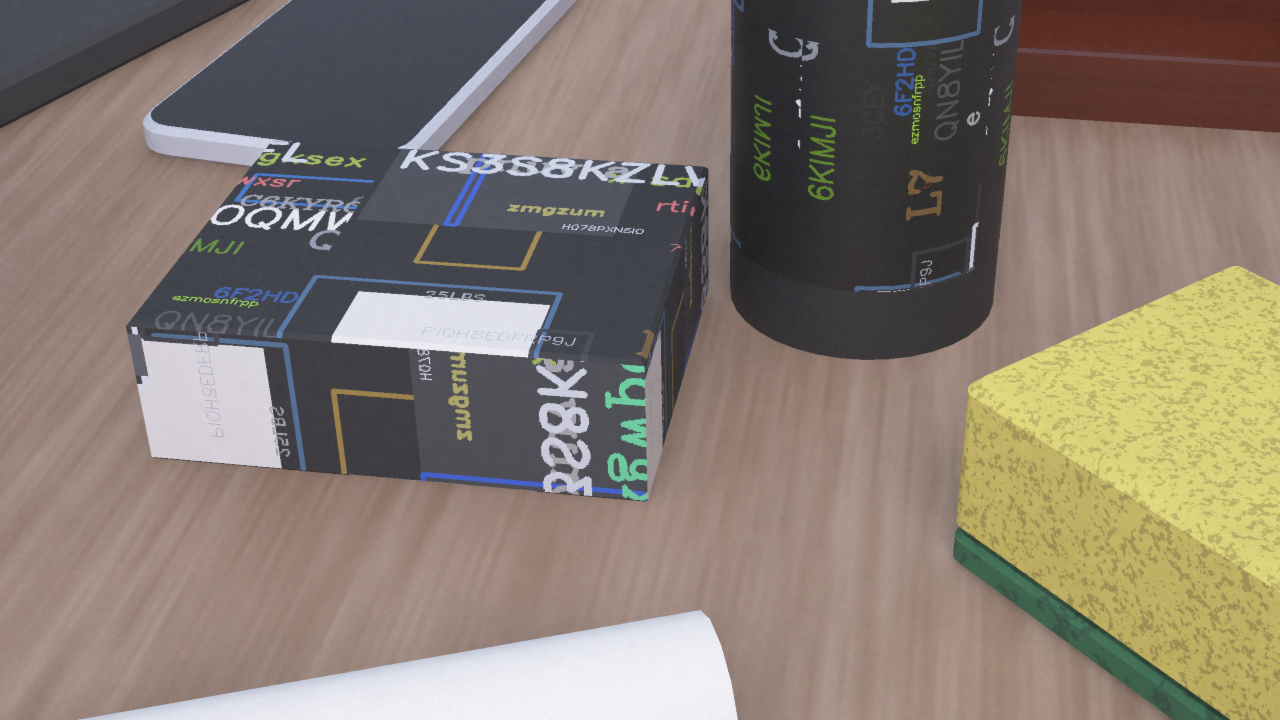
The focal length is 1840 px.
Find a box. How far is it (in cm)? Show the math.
Position in the image: (432, 319)
Endpoints: (146, 300), (694, 335)
Span in pixels = √((694 − 146)² + (335 − 300)²) = 549 px
Physical span ≈ 10.0 cm
Depth = focal length × physical span / span in pixels = 1840 × 10.0 / 549 = 33.5 cm
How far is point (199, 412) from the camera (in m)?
0.320
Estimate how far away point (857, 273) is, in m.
0.341
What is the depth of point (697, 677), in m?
0.242
